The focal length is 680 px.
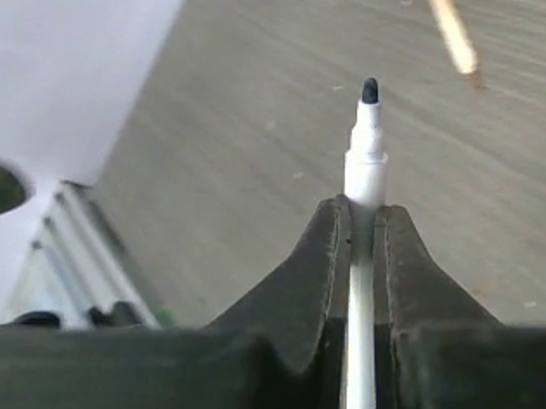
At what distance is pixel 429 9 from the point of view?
0.406 metres

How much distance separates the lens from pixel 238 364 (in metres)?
0.038

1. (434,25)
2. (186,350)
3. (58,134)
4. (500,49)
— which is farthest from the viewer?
(58,134)

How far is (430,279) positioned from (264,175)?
403 millimetres

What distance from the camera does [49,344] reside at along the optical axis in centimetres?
3.7

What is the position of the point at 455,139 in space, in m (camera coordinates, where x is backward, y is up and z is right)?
(-0.370, 0.036, 0.102)

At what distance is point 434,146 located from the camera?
1.248 feet

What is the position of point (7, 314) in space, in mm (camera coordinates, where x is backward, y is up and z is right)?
(-791, -115, -280)

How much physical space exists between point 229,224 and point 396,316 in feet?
1.428

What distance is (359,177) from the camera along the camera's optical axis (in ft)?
0.463

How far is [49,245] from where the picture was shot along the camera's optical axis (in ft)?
2.463

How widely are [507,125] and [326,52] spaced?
16.8cm

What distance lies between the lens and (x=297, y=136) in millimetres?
478

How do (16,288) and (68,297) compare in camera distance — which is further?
(16,288)

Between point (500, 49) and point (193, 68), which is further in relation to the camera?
point (193, 68)

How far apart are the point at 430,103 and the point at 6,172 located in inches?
9.39

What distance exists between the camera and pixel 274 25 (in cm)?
53.0

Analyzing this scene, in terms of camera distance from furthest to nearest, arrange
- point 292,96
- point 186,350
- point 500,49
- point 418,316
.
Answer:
point 292,96 → point 500,49 → point 418,316 → point 186,350

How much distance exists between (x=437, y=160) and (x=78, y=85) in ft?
1.511

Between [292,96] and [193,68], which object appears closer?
[292,96]

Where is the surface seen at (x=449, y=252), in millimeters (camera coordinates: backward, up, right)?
(-358, -25, 94)

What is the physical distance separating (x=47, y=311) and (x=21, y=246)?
0.099 metres

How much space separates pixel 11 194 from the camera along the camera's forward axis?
0.243 metres
